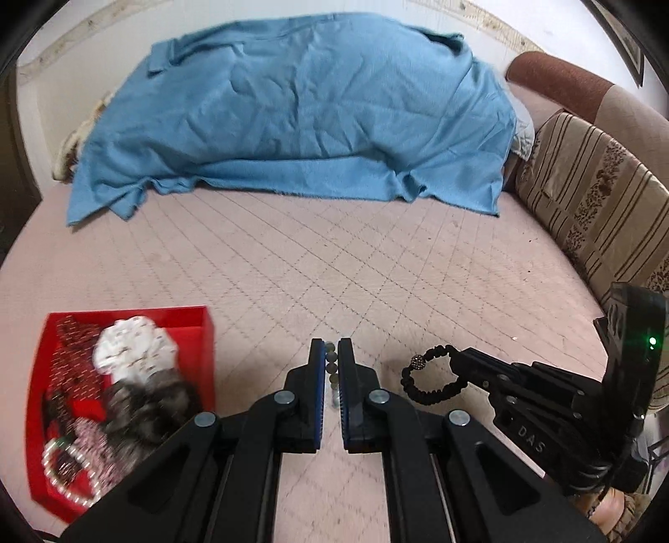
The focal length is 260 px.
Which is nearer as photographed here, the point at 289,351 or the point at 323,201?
the point at 289,351

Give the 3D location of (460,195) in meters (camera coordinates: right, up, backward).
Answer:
(0.278, 0.184, -0.484)

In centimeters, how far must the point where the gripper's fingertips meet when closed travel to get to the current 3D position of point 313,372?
3.9

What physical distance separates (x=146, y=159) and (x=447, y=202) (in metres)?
0.594

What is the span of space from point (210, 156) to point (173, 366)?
36.2 centimetres

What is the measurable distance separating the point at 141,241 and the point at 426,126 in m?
0.531

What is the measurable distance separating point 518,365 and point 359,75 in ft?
1.532

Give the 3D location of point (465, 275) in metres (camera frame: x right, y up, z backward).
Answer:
(0.194, 0.006, -0.339)

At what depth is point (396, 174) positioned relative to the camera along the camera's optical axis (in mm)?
481

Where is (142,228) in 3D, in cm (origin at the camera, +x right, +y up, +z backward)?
(-29.9, 8.2, -31.9)

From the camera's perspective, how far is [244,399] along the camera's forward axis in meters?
0.200

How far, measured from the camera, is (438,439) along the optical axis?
0.062 meters

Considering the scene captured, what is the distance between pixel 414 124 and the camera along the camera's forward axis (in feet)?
1.306

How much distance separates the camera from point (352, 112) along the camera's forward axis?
0.374m

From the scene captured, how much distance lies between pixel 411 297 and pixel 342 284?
0.085 meters

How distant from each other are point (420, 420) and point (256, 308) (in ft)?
0.730

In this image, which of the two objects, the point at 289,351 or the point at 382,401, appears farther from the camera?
the point at 289,351

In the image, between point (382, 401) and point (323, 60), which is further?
point (323, 60)

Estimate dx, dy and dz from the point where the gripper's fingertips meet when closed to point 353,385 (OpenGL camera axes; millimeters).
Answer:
(8, -2, 45)

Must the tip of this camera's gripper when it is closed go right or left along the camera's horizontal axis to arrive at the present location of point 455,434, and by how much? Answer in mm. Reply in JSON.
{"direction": "right", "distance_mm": 36}

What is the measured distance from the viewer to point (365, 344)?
25.4cm

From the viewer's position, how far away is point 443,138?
44.3 cm

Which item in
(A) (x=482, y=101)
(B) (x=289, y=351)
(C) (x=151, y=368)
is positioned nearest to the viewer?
(C) (x=151, y=368)

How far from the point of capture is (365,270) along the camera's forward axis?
319mm

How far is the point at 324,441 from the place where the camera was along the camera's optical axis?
0.607 ft

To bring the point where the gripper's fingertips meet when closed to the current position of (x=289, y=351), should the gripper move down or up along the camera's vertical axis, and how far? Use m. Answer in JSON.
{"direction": "down", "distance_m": 0.034}

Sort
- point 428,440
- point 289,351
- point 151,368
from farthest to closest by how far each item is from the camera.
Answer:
1. point 289,351
2. point 151,368
3. point 428,440
